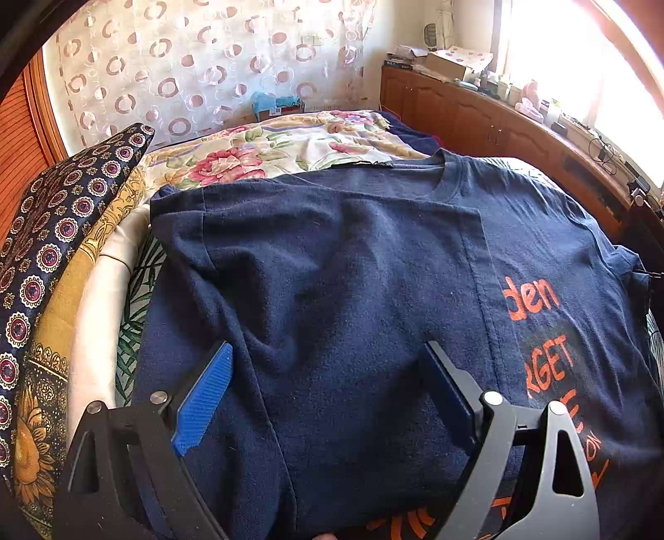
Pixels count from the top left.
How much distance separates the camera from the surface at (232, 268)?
12.6 cm
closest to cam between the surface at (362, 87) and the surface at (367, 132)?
The surface at (367, 132)
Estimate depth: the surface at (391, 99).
154.2 cm
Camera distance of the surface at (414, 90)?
131.2 cm
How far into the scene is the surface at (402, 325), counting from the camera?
11.9 cm
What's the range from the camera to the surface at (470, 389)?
7.3 cm
